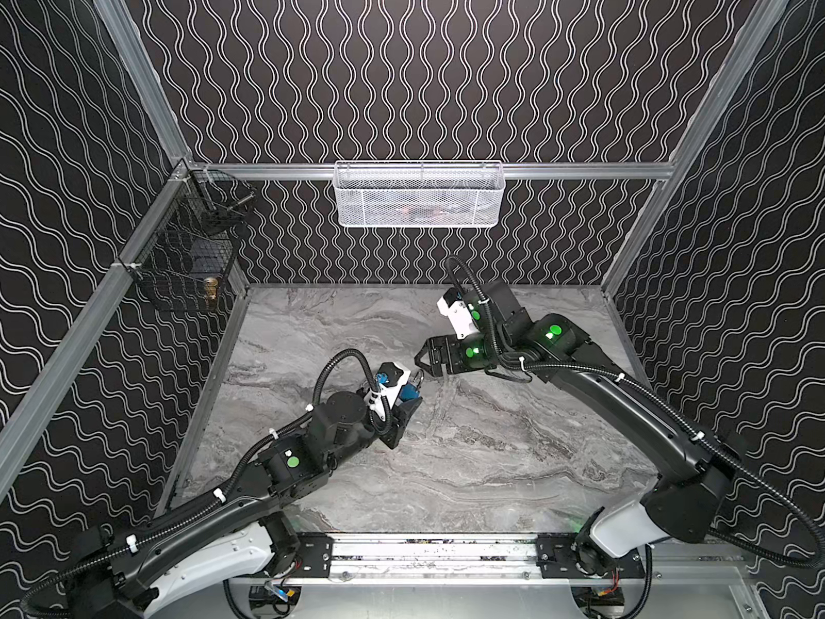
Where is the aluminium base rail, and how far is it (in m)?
(356, 559), 0.767 m
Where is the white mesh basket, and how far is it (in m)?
(474, 201), 0.883 m
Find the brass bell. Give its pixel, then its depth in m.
(210, 283), 0.821 m
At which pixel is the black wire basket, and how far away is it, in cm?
(180, 263), 94.2 cm
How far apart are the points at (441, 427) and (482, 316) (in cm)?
46.3
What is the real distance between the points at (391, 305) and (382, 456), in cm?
46.5
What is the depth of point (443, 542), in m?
0.785
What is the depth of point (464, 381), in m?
1.012
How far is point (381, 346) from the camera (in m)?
1.077
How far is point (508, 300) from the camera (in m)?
0.541
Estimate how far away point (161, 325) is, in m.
0.857
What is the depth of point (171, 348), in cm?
89.9
